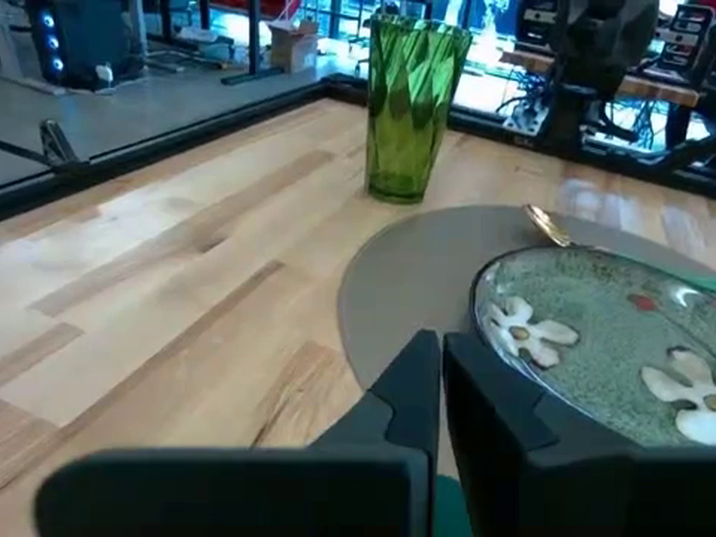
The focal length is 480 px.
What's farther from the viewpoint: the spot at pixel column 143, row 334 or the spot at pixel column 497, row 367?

the spot at pixel column 143, row 334

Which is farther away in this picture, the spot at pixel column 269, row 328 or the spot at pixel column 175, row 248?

the spot at pixel column 175, row 248

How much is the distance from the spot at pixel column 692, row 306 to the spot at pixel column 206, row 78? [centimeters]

about 400.0 cm

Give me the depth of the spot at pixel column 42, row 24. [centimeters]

about 296.0 cm

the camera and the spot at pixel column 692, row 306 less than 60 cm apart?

yes

